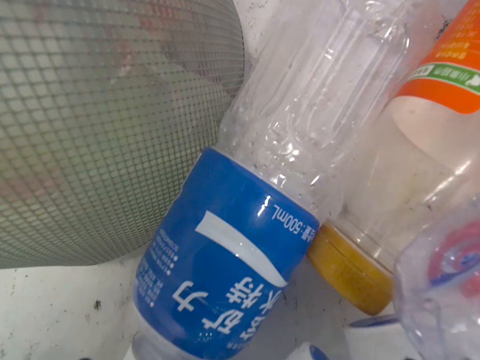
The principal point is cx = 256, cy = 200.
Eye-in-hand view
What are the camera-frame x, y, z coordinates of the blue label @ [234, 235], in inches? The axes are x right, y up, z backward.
(-0.2, -0.5, -4.6)
